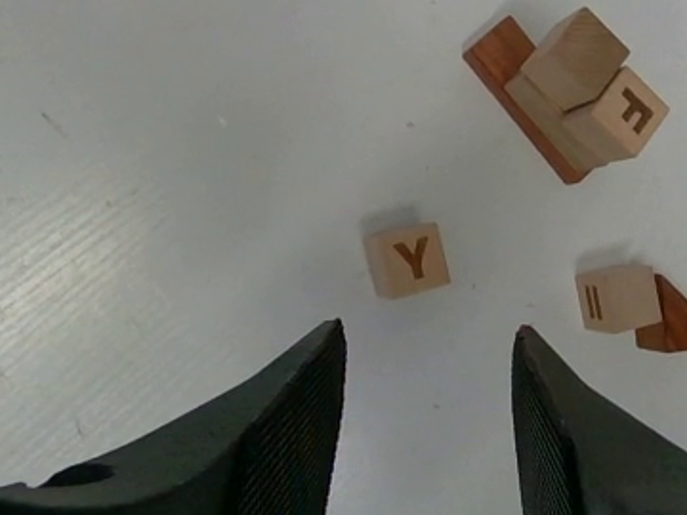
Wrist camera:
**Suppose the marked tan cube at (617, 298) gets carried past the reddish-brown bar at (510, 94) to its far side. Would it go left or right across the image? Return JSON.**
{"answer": "left"}

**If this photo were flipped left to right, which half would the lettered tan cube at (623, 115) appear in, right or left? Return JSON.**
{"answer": "left"}

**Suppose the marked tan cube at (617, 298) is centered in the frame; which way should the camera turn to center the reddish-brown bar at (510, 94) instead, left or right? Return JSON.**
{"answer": "left"}

